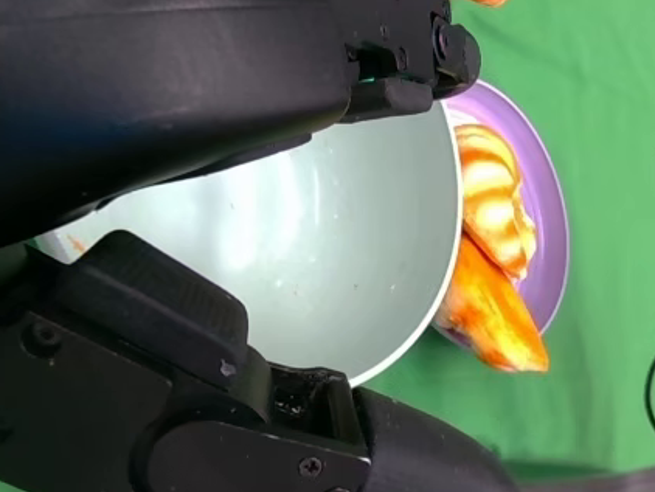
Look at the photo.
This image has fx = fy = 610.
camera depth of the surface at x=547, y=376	48 centimetres
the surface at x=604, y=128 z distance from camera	60 centimetres
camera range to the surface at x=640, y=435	56 centimetres
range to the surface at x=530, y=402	46 centimetres
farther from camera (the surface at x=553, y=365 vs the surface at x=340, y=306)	The surface at x=553, y=365
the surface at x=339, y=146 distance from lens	32 centimetres
